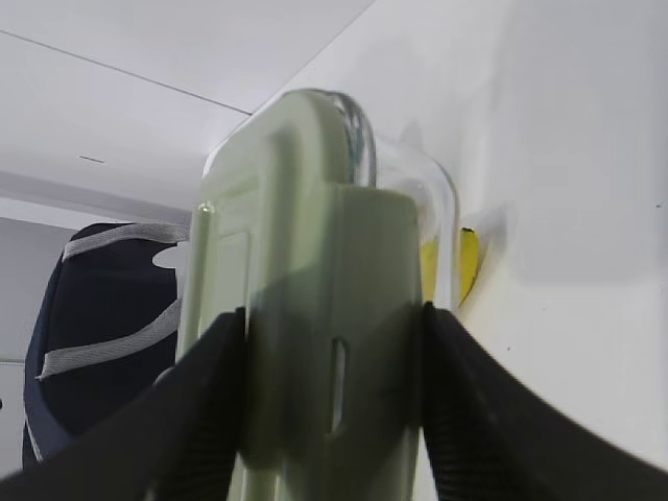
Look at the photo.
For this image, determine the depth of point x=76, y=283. around 15.5 inches
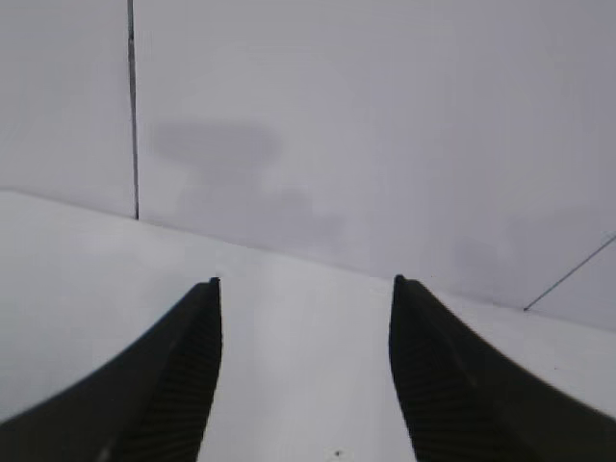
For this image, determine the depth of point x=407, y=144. around 13.7 inches
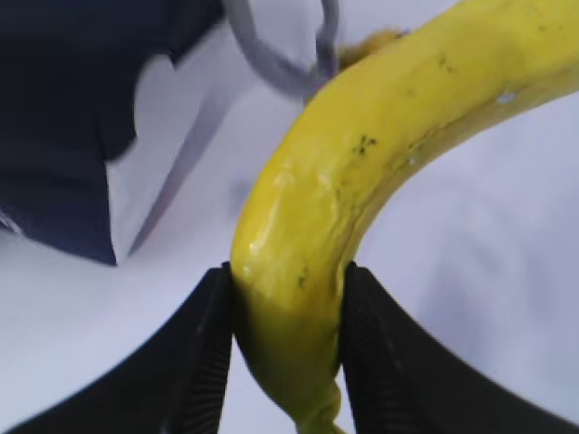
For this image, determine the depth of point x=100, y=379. around 2.9 inches
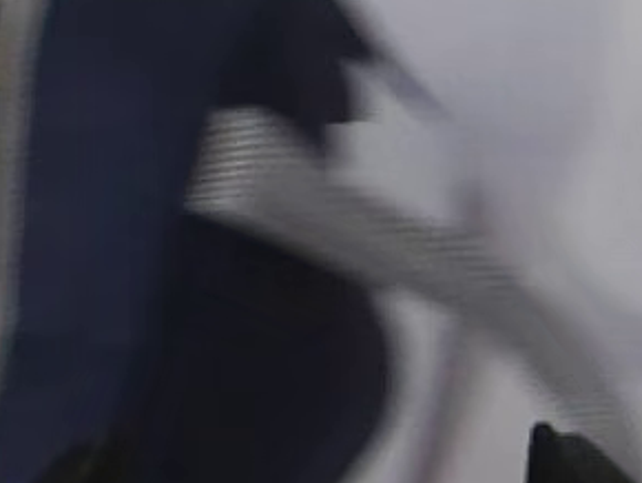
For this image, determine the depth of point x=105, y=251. around 7.6 inches
